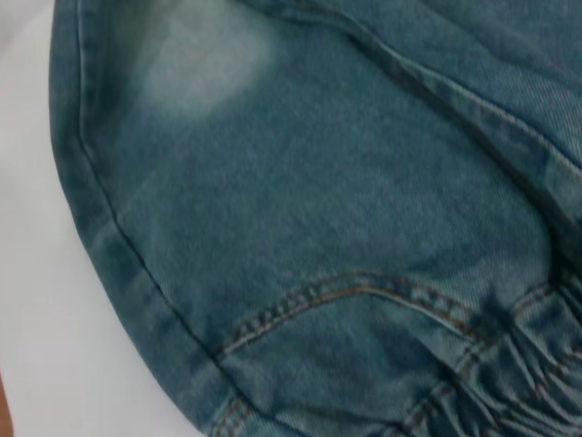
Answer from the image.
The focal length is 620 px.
Input: How far is the surface at column 312, row 279 from me, looking through this camera? Answer in metres. Round it. Reply in plain English.
Output: 0.29 m, roughly.
Input: Of the surface at column 317, row 326 and the surface at column 312, row 14, which sits deeper in the scene? Reply in plain English.
Output: The surface at column 312, row 14, by depth.
Input: What's the depth of the surface at column 286, row 328 in this frame? Answer in metres. Round it. Reply in plain English.
Output: Depth: 0.29 m.
Input: Figure out whether the surface at column 441, row 265 or the surface at column 192, row 95 is nearer the camera. Reply in plain English.
Output: Pretty sure it's the surface at column 441, row 265.
Input: What's the camera's distance to the surface at column 321, row 261? Answer in metres. Round it. Reply in plain English.
Output: I'd estimate 0.29 m.
Input: Estimate the real-world distance between the surface at column 286, row 328 and the surface at column 321, row 261. Answer in metres. Round it. Reply in plain English.
Output: They're about 0.04 m apart.
